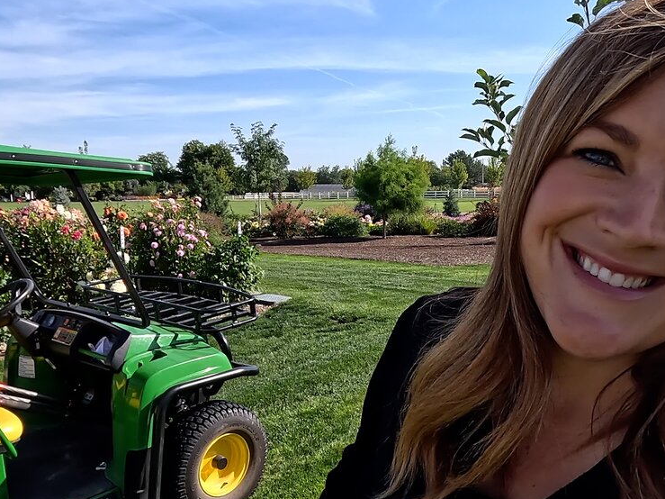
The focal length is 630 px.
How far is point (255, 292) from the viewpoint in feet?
30.9

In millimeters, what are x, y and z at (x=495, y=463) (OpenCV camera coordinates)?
(308, 404, 1141)

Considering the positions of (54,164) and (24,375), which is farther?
(24,375)

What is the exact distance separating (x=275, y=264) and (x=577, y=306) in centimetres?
1335

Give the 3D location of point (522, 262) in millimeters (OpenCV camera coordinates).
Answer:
(377, 26, 1205)

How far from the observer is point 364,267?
1369 centimetres

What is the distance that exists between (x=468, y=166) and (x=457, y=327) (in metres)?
44.7

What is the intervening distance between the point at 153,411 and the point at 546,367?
246cm

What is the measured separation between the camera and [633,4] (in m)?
1.06

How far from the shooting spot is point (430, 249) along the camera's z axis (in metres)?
16.9

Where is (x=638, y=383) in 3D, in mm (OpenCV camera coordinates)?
(558, 244, 1076)

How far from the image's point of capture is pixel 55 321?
3.91m

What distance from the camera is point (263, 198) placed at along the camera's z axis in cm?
4926

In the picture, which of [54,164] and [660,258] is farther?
[54,164]

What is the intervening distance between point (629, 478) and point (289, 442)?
3.77m

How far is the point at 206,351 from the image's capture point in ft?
12.1

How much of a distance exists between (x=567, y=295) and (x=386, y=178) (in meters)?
21.2

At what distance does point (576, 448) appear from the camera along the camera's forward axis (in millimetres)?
1138

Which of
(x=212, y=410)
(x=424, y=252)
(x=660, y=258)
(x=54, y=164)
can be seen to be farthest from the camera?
(x=424, y=252)

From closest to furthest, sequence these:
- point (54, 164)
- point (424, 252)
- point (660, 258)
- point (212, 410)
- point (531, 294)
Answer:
point (660, 258)
point (531, 294)
point (54, 164)
point (212, 410)
point (424, 252)

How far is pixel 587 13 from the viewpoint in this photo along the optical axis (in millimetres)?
1679

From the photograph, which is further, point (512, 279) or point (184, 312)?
point (184, 312)

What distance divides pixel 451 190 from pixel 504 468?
101 feet
